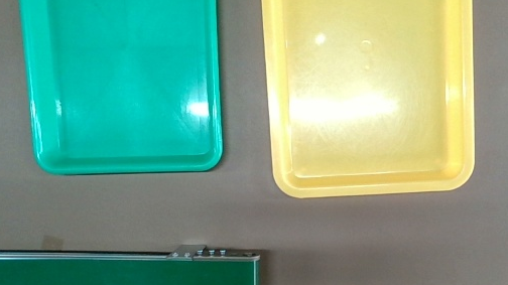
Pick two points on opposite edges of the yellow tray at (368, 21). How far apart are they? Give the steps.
Actual size ≈ 26.4 cm
Edge pixels: (267, 69), (471, 66)
Apparent size = √((471 - 267)² + (69 - 66)²) = 204 px
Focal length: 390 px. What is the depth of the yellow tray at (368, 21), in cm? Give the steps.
Distance from the camera = focal length · actual size / apparent size = 390 · 26.4 / 204 = 50.5 cm
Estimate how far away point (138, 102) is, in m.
0.53
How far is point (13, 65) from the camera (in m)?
0.53
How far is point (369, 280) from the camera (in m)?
0.55
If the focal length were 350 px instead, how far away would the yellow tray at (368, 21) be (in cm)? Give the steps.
Distance from the camera = focal length · actual size / apparent size = 350 · 26.4 / 204 = 45.3 cm
